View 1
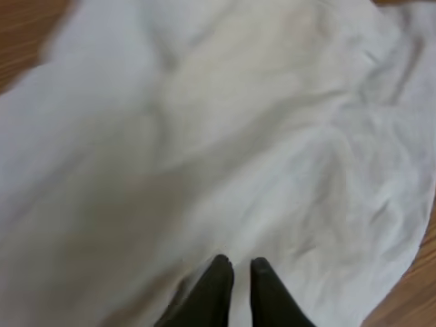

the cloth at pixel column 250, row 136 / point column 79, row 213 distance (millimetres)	135
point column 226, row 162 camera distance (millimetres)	228
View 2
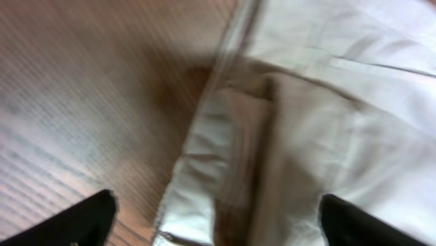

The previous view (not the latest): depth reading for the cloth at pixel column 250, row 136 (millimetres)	232
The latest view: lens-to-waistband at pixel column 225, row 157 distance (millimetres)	160
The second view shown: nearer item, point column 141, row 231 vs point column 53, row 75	point column 53, row 75
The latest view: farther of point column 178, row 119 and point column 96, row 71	point column 178, row 119
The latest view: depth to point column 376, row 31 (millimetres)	155
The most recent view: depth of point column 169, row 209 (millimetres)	170
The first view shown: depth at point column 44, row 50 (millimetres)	217
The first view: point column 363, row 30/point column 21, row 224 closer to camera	point column 21, row 224
